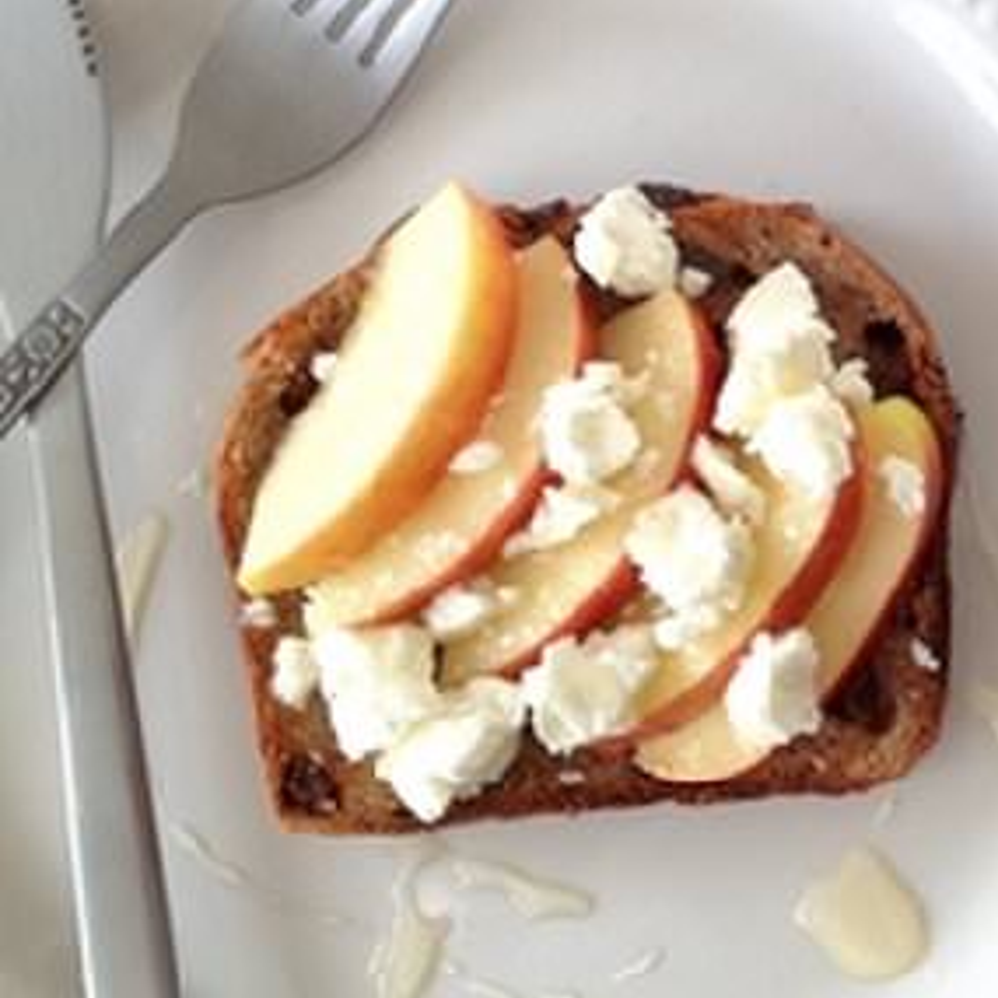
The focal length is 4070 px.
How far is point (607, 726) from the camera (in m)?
0.560
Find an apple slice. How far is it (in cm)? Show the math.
Position in the image: (390, 397)
Edges: (271, 593), (495, 215)
Size in pixels = √((495 - 271)² + (593 - 215)²) = 439 px
Actual size ≈ 6.1 cm
Distance = focal length · actual size / size in pixels = 4070 · 6.1 / 439 = 56.6 cm
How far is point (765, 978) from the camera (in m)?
0.583
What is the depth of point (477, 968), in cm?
58.0
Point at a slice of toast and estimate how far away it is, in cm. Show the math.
Position in the image: (593, 775)
Edges: (250, 670), (957, 418)
Size in pixels = √((957 - 250)² + (670 - 418)²) = 751 px
Actual size ≈ 10.7 cm
Distance = focal length · actual size / size in pixels = 4070 · 10.7 / 751 = 58.0 cm
